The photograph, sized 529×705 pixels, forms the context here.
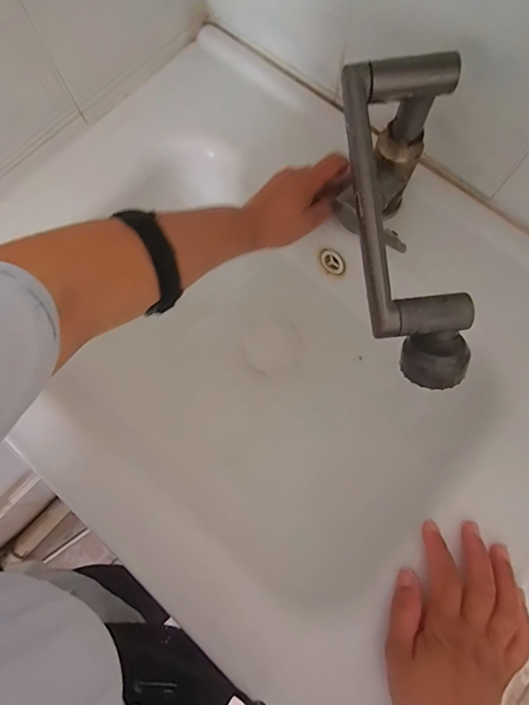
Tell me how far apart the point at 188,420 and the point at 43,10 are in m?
0.417

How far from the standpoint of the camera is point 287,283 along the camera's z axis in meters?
0.478

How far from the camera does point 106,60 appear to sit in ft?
1.430

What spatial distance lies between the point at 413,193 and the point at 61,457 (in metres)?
0.469

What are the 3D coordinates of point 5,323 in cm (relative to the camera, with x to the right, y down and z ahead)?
(-12.7, -1.4, 19.9)

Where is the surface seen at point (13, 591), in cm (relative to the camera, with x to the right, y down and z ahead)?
(-12.5, 12.0, 20.4)

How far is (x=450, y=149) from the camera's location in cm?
39.3

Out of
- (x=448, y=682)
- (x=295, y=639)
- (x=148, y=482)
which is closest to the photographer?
(x=448, y=682)

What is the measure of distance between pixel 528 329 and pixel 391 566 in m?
0.269

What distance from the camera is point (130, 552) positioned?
1.386ft

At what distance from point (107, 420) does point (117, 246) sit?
8.82 inches

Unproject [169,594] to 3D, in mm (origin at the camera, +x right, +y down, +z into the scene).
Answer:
(-95, 242, 407)

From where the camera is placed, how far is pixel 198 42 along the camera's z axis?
486 millimetres

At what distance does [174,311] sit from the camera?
1.484 feet

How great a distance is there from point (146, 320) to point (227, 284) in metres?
0.099

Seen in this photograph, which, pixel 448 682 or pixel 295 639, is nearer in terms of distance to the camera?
pixel 448 682

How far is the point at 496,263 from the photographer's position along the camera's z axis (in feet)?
1.418

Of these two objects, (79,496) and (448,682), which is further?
(79,496)

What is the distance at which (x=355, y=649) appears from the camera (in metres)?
0.324

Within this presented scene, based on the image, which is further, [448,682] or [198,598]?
[198,598]

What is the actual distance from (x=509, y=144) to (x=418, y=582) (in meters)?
0.378

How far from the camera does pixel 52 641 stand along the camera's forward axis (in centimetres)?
19.6

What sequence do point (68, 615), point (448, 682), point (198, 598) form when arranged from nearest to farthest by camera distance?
point (68, 615), point (448, 682), point (198, 598)
